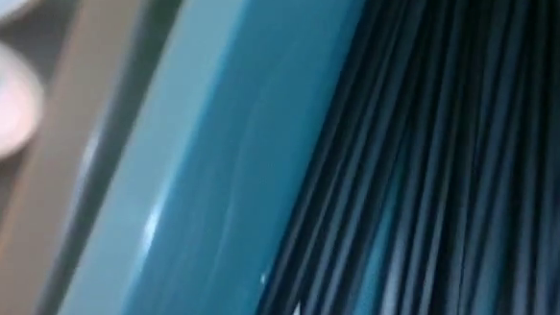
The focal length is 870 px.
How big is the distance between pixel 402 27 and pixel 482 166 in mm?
56

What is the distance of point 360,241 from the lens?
285 millimetres

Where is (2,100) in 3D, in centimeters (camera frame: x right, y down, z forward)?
(-9.5, -1.9, 30.5)

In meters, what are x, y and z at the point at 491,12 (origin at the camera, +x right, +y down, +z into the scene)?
(0.074, -0.051, 0.306)

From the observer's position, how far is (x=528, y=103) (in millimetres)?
299

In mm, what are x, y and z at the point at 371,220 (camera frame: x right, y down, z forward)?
(30, 21, 287)

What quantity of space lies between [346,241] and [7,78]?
0.426 feet

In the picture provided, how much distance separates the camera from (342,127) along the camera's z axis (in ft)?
0.969

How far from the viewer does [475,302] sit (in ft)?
0.930

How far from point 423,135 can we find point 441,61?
0.028 meters

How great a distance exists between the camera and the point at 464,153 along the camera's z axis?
29.3cm

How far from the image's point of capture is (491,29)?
303 mm

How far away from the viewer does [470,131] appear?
29.4 cm

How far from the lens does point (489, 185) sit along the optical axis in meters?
0.291

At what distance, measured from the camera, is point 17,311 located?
22.2 centimetres

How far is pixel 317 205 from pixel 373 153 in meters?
0.026
